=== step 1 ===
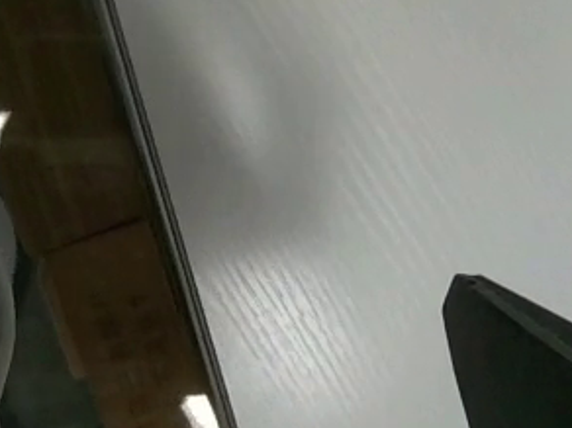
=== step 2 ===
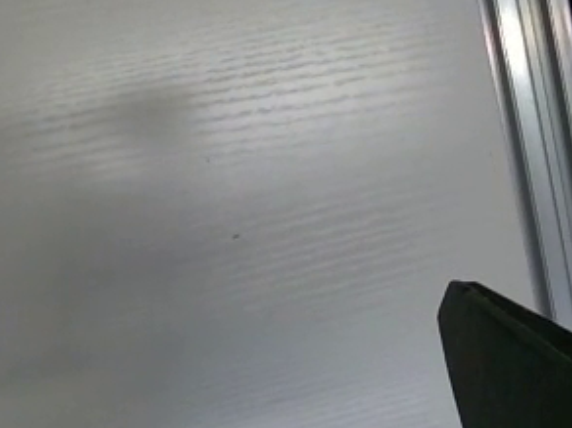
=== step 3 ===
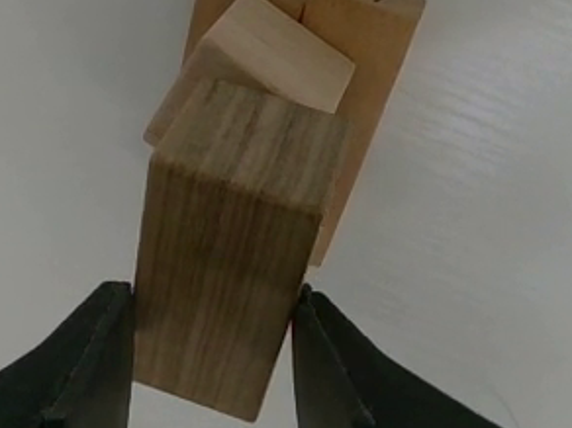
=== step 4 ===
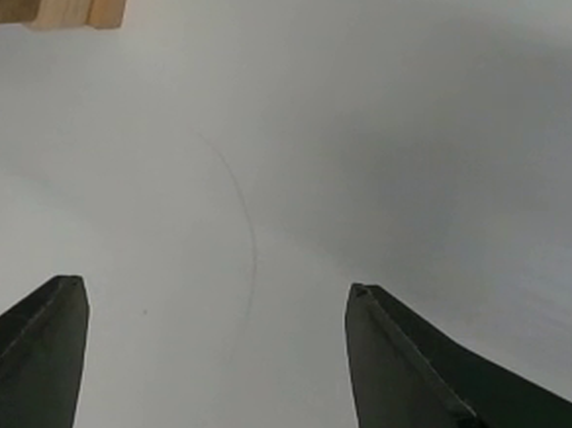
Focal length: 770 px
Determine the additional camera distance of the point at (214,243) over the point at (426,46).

62 mm

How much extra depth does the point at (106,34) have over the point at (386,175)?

42 mm

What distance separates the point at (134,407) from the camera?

362 mm

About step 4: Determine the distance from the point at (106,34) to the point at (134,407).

173 mm

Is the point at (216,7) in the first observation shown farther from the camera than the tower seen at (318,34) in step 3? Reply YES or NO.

YES

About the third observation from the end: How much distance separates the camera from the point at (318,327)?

310 mm

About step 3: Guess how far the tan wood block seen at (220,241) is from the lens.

129 mm

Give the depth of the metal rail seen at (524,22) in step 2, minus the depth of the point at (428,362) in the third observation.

76 mm

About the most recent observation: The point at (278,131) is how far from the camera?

288 mm

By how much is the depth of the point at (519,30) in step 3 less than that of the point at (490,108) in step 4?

77 mm

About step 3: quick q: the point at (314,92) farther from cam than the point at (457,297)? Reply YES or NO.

NO

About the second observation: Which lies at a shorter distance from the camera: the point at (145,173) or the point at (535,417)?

the point at (535,417)

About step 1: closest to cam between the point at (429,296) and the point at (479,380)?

the point at (479,380)

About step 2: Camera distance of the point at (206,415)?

307 mm

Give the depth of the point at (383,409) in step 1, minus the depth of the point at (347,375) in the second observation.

-60 mm

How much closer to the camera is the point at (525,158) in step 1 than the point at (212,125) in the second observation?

46 mm

